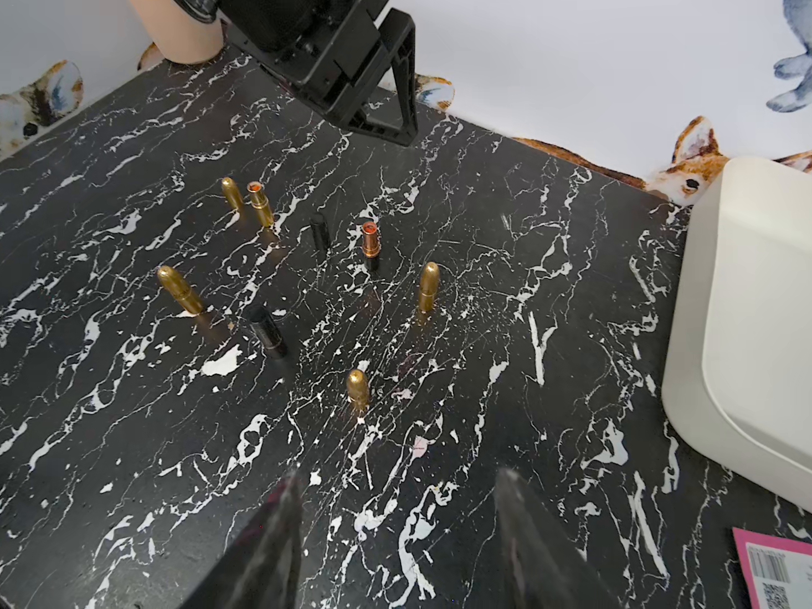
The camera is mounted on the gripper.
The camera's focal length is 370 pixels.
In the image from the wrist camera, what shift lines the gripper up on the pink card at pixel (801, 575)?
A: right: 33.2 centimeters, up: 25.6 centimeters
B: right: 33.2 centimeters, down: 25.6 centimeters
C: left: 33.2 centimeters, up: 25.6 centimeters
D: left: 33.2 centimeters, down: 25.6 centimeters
B
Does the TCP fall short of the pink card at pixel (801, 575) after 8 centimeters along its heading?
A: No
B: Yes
B
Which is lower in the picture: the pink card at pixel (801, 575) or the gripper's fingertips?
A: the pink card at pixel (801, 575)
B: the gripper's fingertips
A
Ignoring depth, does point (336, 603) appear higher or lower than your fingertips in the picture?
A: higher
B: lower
B
